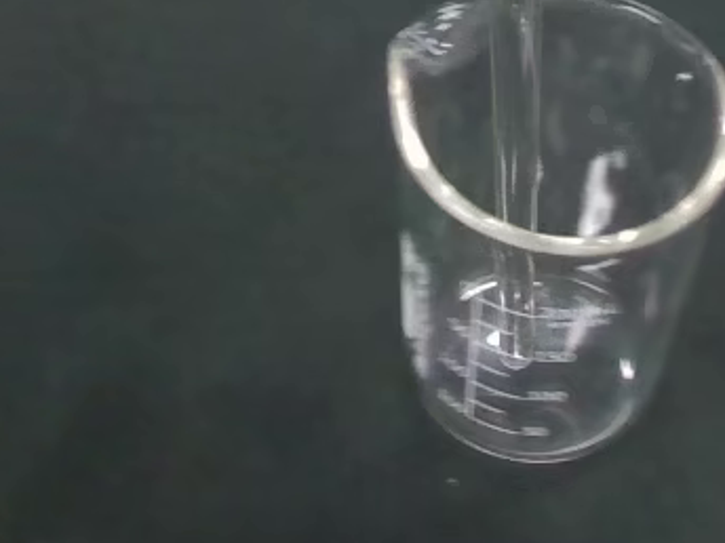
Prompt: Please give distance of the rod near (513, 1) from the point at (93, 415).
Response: 14.5 centimetres.

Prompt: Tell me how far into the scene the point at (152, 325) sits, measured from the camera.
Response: 33.9 centimetres.

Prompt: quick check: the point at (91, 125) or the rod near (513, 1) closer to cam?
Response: The rod near (513, 1).

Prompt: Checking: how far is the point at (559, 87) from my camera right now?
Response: 28.3 centimetres.

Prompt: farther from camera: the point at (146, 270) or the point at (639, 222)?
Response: The point at (146, 270).

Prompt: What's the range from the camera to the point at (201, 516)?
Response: 30.9 centimetres.

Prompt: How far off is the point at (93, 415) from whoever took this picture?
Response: 32.5 centimetres.

